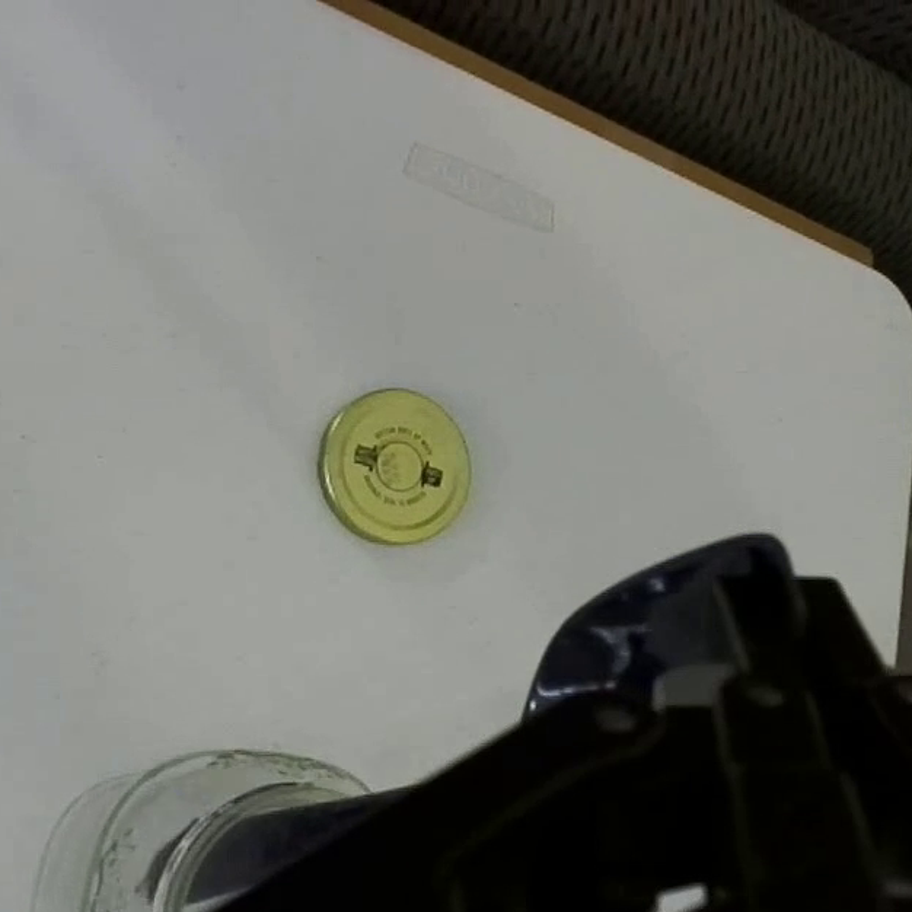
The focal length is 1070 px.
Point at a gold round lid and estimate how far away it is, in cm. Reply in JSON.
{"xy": [392, 464], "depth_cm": 45.2}
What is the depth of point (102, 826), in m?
0.384
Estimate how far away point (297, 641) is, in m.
0.431
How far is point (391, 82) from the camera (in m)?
0.476
